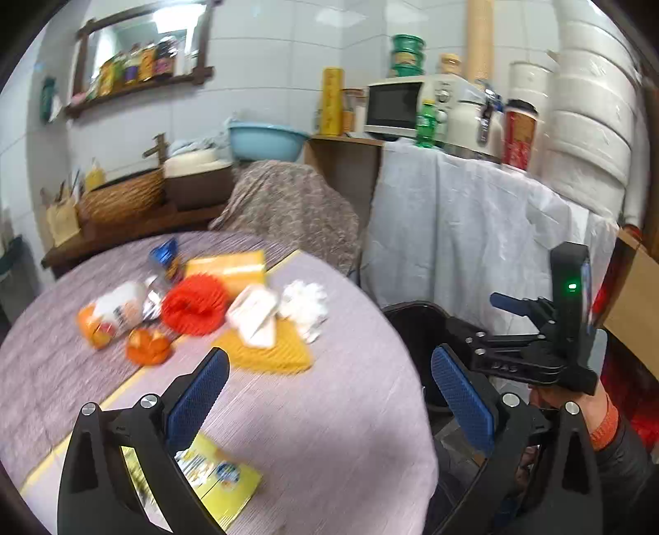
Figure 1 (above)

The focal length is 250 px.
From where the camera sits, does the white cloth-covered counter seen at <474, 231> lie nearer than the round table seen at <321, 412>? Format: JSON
{"estimate": false}

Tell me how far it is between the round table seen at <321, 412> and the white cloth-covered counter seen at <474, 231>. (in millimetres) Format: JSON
{"estimate_mm": 515}

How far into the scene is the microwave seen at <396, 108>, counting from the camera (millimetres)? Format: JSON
{"estimate_mm": 756}

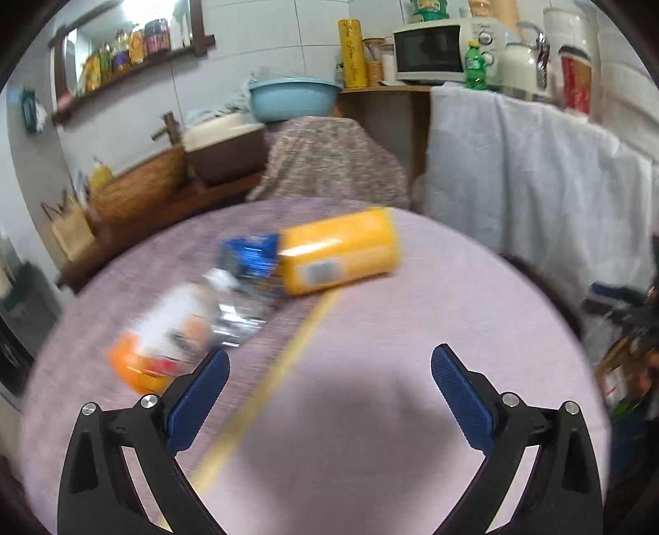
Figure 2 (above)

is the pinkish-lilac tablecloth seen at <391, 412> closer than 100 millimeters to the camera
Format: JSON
{"estimate": false}

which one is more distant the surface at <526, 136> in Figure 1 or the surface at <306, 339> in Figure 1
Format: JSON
{"estimate": "surface at <526, 136> in Figure 1"}

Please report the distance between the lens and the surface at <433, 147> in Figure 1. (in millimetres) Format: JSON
{"estimate_mm": 623}

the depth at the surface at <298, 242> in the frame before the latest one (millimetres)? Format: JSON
{"estimate_mm": 930}

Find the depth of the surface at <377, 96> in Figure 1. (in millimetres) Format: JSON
{"estimate_mm": 814}

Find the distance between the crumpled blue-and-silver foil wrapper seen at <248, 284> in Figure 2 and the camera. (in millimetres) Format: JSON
{"estimate_mm": 199}

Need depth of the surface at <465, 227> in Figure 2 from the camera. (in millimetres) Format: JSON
{"estimate_mm": 644}

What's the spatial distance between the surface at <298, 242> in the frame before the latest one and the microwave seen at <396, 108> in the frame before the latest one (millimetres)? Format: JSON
{"estimate_mm": 634}

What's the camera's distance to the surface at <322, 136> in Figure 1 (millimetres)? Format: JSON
{"estimate_mm": 1063}

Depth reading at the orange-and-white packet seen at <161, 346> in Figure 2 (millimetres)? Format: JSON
{"estimate_mm": 165}

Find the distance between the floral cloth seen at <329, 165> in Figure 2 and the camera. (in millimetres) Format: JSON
{"estimate_mm": 732}

